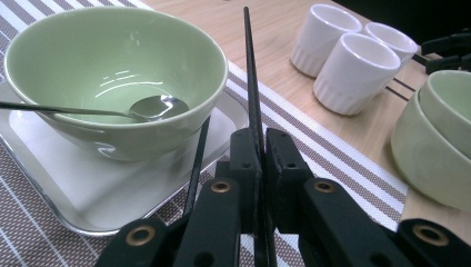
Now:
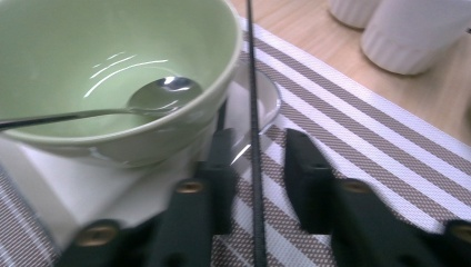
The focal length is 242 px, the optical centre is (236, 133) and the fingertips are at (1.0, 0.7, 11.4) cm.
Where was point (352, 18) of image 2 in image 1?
[307, 68]
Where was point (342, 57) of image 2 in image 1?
[299, 96]
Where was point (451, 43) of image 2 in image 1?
[374, 95]
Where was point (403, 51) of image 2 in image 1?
[342, 97]
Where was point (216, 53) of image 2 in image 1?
[204, 81]
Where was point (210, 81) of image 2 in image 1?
[199, 101]
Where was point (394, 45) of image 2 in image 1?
[336, 91]
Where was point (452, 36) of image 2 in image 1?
[375, 89]
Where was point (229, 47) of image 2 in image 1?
[217, 77]
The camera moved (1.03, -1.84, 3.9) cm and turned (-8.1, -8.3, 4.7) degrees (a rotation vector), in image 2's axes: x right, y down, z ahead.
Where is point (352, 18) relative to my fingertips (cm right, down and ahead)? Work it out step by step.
In image 1: (307, 68)
Lens distortion: small
With the camera's turn undone = (307, 68) rotated by (8.1, 8.3, -4.7) degrees = (344, 17)
Shift in x = 344 − 352 = -8 px, too small to triangulate
Depth ≈ 23.0 cm
Right of the camera ≈ 11.2 cm
Down from the camera ≈ -11.1 cm
Offset = (right, down, depth) − fingertips = (11.2, -11.1, 23.0) − (1.0, 0.7, 11.4) = (10.2, -11.8, 11.6) cm
Between the fingers? no
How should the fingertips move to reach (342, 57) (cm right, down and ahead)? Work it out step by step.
In image 1: (299, 96)
Lens distortion: small
With the camera's turn undone = (299, 96) rotated by (8.1, 8.3, -4.7) degrees = (336, 50)
Shift in y = 50 − 57 = -7 px, too small to triangulate
Depth ≈ 21.6 cm
Right of the camera = (x − centre x) × depth / focal length = (342 − 236) × 21.6 / 242 = 9.5 cm
Down from the camera = (y − centre y) × depth / focal length = (57 − 133) × 21.6 / 242 = -6.8 cm
Offset = (right, down, depth) − fingertips = (9.5, -6.8, 21.6) − (1.0, 0.7, 11.4) = (8.5, -7.5, 10.2) cm
Between the fingers? no
